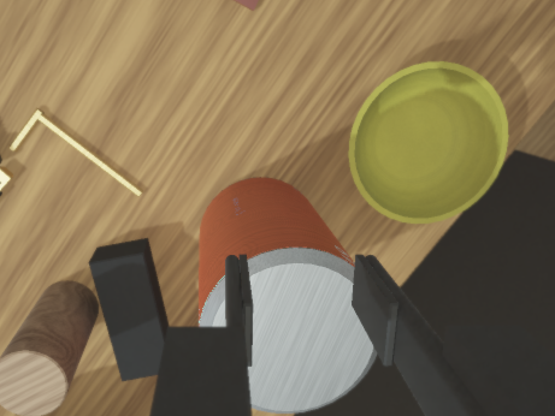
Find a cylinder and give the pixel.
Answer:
(46, 350)

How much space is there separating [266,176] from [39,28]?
13.5 centimetres

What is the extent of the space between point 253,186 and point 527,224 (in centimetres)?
56.2

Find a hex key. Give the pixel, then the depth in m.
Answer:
(74, 143), 0.276 m

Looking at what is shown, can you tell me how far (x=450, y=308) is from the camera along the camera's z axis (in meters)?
0.75

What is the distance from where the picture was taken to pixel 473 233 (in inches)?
31.87

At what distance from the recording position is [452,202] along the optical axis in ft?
0.97

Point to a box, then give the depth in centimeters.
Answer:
[131,305], 28.1 centimeters

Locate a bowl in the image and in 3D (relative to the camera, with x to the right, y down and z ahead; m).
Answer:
[427, 142], at (0.080, -0.035, 0.301)

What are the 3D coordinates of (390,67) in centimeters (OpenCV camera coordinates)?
(5.8, -7.2, 29.2)

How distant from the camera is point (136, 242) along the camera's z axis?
0.29m

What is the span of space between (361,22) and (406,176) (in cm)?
8.4

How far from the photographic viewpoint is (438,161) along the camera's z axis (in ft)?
1.00

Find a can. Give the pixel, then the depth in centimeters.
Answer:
(287, 295), 18.5 centimeters

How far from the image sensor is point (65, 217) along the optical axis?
289 mm

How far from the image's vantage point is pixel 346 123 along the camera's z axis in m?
0.30

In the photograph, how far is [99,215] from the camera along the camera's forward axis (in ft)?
0.96

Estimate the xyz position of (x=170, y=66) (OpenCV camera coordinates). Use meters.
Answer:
(-0.054, -0.071, 0.277)
